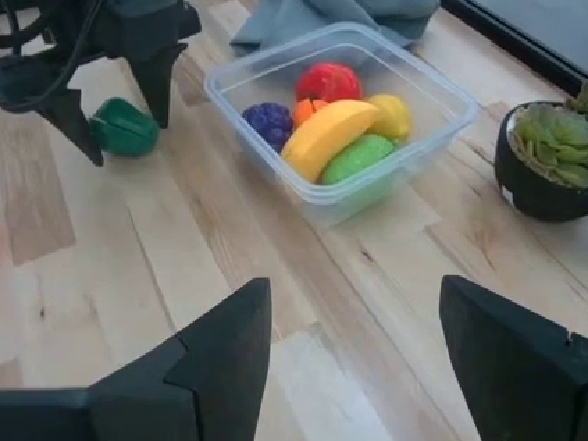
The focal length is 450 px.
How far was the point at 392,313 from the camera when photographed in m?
0.31

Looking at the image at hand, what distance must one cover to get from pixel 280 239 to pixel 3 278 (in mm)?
204

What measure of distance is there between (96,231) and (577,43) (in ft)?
8.09

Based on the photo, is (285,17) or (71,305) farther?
(285,17)

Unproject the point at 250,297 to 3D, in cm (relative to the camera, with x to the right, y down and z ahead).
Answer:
(-0.9, 1.6, 9.3)

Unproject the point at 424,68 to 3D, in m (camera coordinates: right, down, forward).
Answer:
(0.109, -0.126, 0.370)

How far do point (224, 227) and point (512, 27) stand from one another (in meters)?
0.42

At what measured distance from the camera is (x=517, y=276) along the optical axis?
0.33 m

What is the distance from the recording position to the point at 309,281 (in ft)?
1.08

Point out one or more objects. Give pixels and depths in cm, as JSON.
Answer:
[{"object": "pepper", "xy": [125, 128], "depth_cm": 38.9}, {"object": "yellow banana", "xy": [334, 130], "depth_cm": 33.0}]

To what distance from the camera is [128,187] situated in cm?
39.0

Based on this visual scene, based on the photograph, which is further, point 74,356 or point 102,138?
point 102,138

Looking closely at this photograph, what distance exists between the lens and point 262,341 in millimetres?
93

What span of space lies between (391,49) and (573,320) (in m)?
0.26

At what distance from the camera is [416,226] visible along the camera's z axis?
35.8cm

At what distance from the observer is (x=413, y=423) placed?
268mm

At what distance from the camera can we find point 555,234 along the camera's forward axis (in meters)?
0.35

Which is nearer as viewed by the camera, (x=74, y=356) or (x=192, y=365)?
(x=192, y=365)
